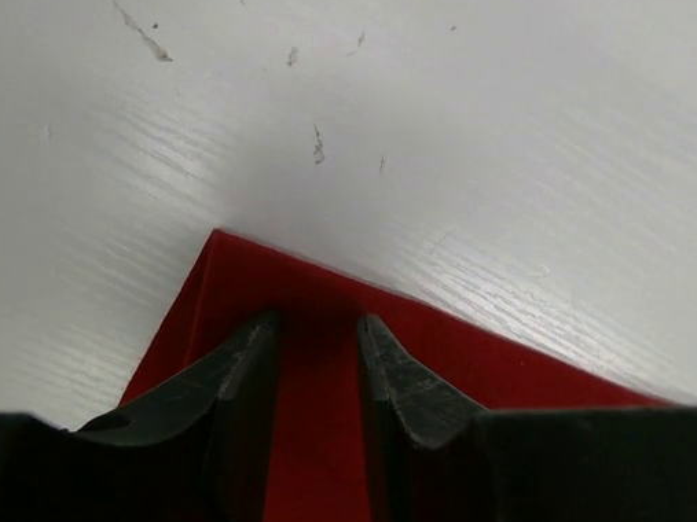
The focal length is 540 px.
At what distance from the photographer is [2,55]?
14.2cm

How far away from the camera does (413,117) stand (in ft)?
0.522

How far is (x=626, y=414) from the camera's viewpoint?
0.035 m

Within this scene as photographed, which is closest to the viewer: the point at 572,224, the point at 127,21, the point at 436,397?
the point at 436,397

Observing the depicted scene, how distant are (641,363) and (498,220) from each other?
71 millimetres

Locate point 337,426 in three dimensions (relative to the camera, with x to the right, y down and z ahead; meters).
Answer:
(-0.003, 0.050, 0.162)

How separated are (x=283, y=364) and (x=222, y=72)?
0.086 meters

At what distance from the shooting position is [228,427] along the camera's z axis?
8.2 cm

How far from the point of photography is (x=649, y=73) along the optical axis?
16.7cm

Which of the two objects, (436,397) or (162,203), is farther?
(162,203)

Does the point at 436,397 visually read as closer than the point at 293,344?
Yes

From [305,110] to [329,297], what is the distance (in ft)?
0.179

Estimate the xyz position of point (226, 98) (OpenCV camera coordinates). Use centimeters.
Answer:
(-3.5, -4.6, 15.1)

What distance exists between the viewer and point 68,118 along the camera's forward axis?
0.146 meters

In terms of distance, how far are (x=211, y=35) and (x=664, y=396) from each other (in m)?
0.185

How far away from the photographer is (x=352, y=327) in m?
0.159

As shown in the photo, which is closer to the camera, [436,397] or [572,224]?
[436,397]

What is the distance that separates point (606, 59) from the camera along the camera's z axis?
165mm

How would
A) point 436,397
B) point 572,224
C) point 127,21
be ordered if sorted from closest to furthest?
point 436,397 < point 127,21 < point 572,224

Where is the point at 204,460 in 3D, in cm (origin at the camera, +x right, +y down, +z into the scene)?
(-1.9, 2.6, 7.0)

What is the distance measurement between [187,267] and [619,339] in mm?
140

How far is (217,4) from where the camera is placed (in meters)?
0.148

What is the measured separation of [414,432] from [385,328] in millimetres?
59
